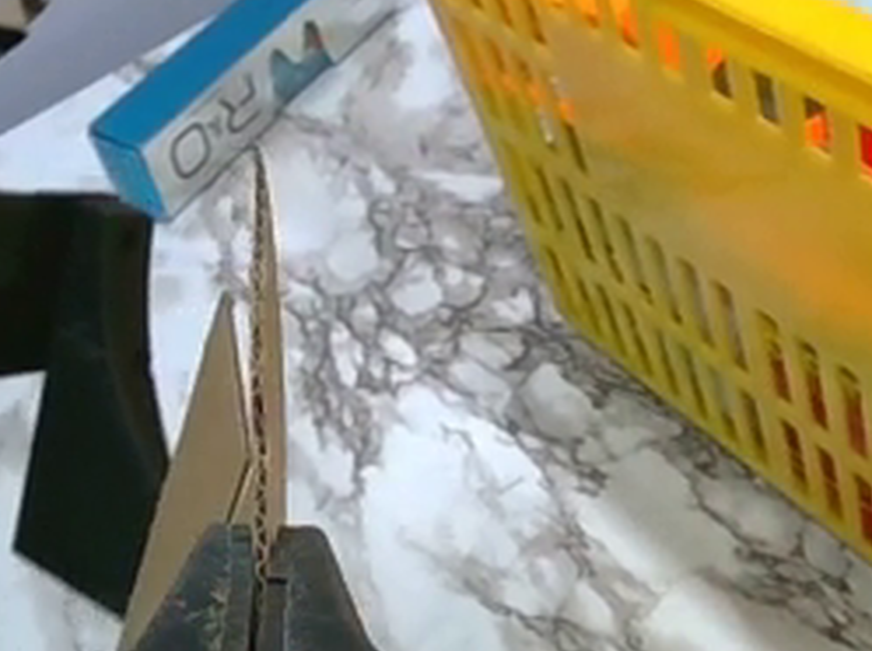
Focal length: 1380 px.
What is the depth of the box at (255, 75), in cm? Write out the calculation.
Real span ≈ 5.4 cm
Edge pixels: (211, 24), (282, 106)
Apparent span = sqrt((282 - 211)^2 + (106 - 24)^2) = 108 px
Distance = focal length * real span / apparent span = 1380 * 5.4 / 108 = 69.0 cm
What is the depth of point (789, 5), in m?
0.271
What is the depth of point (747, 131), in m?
0.326
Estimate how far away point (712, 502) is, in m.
0.479
